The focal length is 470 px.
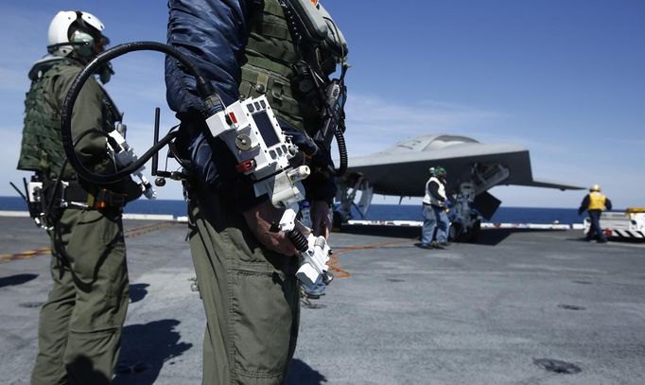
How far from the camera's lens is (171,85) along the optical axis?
1.55m

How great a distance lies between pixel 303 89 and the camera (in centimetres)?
183

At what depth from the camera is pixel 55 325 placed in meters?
2.69

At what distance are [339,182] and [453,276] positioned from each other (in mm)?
9731

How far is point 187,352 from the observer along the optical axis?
10.6ft

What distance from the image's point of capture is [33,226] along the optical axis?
45.1ft

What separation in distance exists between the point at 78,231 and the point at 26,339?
4.75ft

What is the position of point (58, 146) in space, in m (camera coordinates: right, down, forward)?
(-1.61, -0.28, 2.84)

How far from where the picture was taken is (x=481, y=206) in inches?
678

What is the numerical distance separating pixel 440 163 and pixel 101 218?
1098cm

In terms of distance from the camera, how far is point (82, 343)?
248cm

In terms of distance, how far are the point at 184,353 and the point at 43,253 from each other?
6.19m

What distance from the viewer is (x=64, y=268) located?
2752 mm

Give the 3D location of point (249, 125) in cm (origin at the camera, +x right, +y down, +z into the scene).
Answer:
(-22, -20, 142)

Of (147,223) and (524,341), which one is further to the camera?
(147,223)

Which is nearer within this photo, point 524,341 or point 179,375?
point 179,375

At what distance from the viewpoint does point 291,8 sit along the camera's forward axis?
69.4 inches

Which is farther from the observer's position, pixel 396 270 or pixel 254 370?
pixel 396 270

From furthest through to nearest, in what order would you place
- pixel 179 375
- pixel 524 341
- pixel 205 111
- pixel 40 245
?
pixel 40 245
pixel 524 341
pixel 179 375
pixel 205 111

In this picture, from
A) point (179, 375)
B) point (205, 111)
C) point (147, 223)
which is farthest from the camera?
point (147, 223)

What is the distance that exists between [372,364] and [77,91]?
2.44 m

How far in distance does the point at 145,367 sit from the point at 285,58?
2.25 m

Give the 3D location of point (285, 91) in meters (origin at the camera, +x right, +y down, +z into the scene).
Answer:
(-0.14, -0.39, 1.79)
